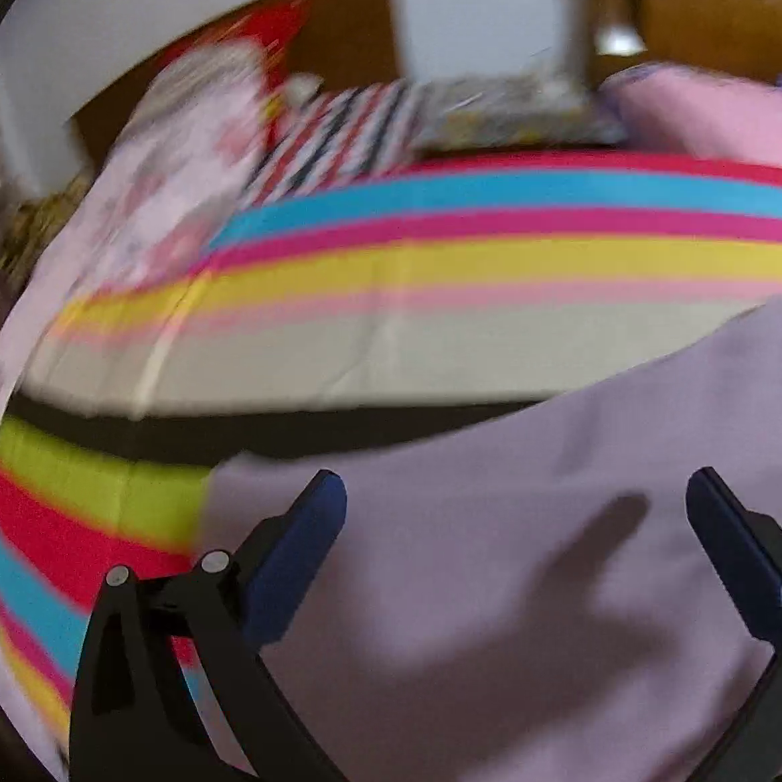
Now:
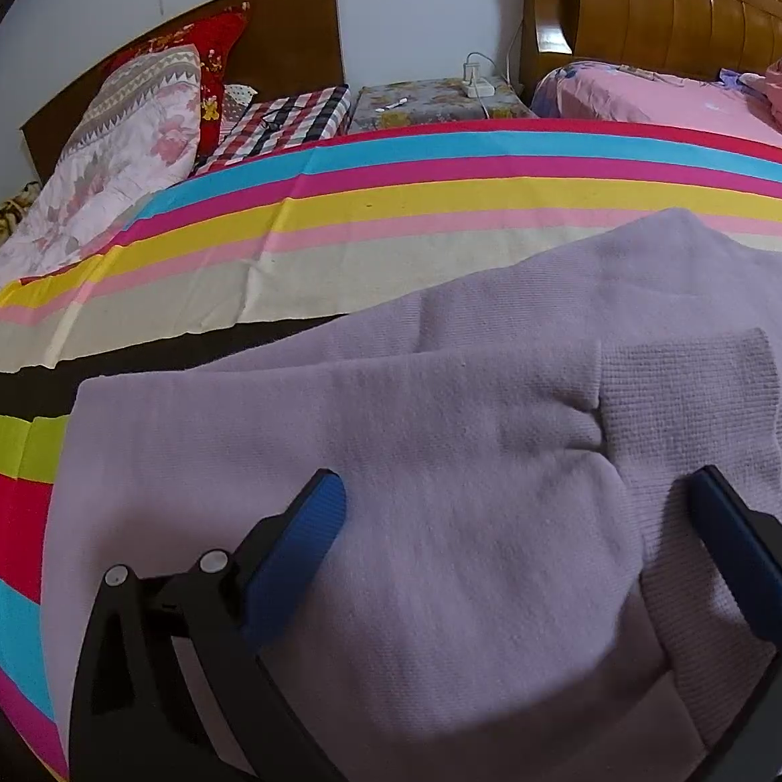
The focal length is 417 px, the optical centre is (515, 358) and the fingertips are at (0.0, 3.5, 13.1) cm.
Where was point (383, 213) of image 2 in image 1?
[498, 271]
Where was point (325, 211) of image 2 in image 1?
[440, 260]
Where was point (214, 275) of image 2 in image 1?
[332, 327]
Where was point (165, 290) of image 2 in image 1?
[277, 337]
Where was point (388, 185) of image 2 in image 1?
[501, 233]
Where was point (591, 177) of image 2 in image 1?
[688, 235]
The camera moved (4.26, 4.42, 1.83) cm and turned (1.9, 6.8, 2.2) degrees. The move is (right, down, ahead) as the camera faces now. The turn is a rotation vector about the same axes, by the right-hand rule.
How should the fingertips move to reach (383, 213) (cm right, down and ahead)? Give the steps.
Same point in image 1: (498, 271)
Lens distortion: too large to triangulate
Depth by eye ≈ 23.8 cm
Right of the camera ≈ -8.2 cm
Down from the camera ≈ -9.0 cm
Offset = (right, down, depth) − fingertips = (-8.2, -9.0, 23.8) − (0.0, 3.5, 13.1) = (-8.2, -12.5, 10.7) cm
Between the fingers? no
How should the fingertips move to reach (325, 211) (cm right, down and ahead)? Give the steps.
Same point in image 1: (440, 260)
Lens distortion: too large to triangulate
Depth by eye ≈ 24.0 cm
Right of the camera ≈ -12.4 cm
Down from the camera ≈ -9.7 cm
Offset = (right, down, depth) − fingertips = (-12.4, -9.7, 24.0) − (0.0, 3.5, 13.1) = (-12.4, -13.2, 10.9) cm
Between the fingers? no
